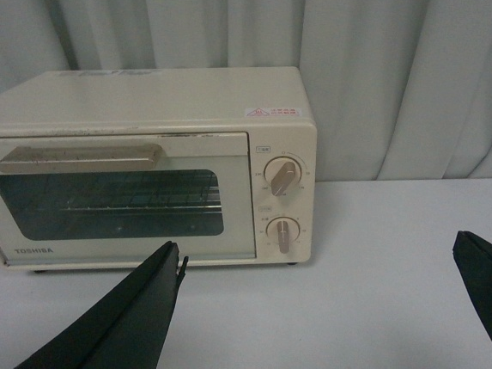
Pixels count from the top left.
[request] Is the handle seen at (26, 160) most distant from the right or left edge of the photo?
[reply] right
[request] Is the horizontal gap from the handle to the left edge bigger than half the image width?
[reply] no
